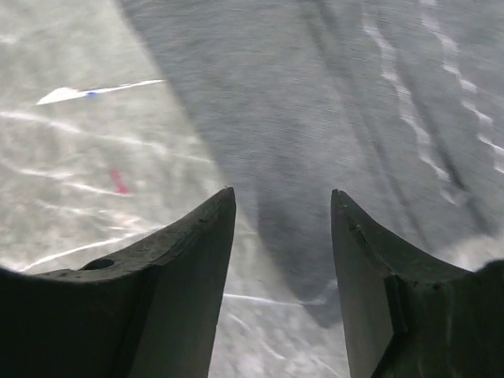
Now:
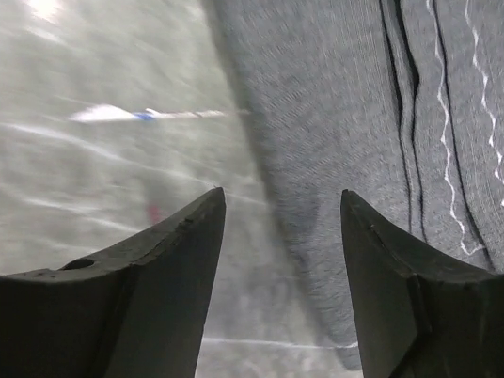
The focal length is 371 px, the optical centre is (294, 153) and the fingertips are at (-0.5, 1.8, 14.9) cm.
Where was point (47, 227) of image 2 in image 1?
[38, 191]
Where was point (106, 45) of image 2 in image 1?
[49, 39]
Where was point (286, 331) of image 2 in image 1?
[264, 287]
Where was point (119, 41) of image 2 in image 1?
[58, 34]
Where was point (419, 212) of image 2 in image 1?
[381, 160]
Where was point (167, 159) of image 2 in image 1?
[117, 127]
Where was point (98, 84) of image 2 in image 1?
[51, 72]
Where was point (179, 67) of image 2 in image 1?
[108, 47]
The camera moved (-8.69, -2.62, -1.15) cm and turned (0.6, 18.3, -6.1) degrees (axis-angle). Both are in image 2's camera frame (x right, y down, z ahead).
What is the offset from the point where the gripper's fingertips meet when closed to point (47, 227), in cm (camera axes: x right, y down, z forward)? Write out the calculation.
In image 1: (38, 191)
Lens distortion: small
With the camera's turn undone = (38, 191) rotated by (-0.6, -18.3, 6.1) degrees = (-201, 164)
Shift in x = -201 - 47 = -248 px
Pixels from centre = -201 - 294 = -495 px
Depth = (focal length * move right - pixels from centre * move ahead) / shift = (371 * (-8.69) - (-495) * (-1.15)) / (-248) = (-3223.99 - 569.25) / (-248) = -3793.24 / (-248) = 15.3 cm
Right of the camera = (x - centre x) * depth / focal length = (47 - 294) * 15.3 / 371 = -10.2 cm
Down from the camera = (y - centre y) * depth / focal length = (227 - 153) * 15.3 / 371 = 3.1 cm
Offset = (right, down, depth) - fingertips = (-10.2, 3.1, 15.3) - (-0.5, 1.8, 14.9) = (-9.7, 1.3, 0.4) cm
If I closed now, would that point be between the fingertips? no
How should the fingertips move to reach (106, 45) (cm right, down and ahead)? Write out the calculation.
In image 1: (49, 39)
Lens distortion: small
With the camera's turn undone = (49, 39) rotated by (-0.6, -18.3, 6.1) degrees = (-153, -36)
Shift in x = -153 - 106 = -259 px
Pixels from centre = -153 - 294 = -447 px
Depth = (focal length * move right - pixels from centre * move ahead) / shift = (371 * (-8.69) - (-447) * (-1.15)) / (-259) = (-3223.99 - 514.05) / (-259) = -3738.04 / (-259) = 14.4 cm
Right of the camera = (x - centre x) * depth / focal length = (106 - 294) * 14.4 / 371 = -7.3 cm
Down from the camera = (y - centre y) * depth / focal length = (45 - 153) * 14.4 / 371 = -4.2 cm
Offset = (right, down, depth) - fingertips = (-7.3, -4.2, 14.4) - (-0.5, 1.8, 14.9) = (-6.8, -6.0, -0.5) cm
If I closed now, would that point be between the fingertips? no
